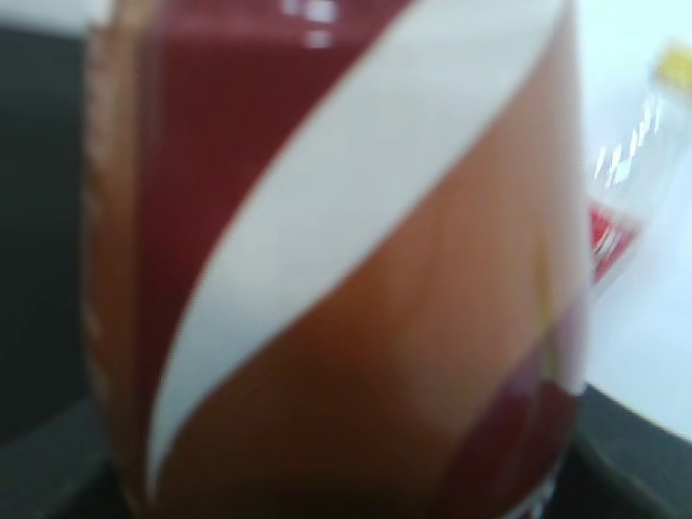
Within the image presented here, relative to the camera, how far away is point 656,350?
0.36m

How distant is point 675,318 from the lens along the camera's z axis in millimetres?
360

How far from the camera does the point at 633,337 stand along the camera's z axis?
1.181ft

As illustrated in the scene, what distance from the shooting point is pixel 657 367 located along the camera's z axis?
0.36 metres

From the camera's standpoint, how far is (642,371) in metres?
0.36

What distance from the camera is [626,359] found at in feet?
1.18

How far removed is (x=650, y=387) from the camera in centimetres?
35.9
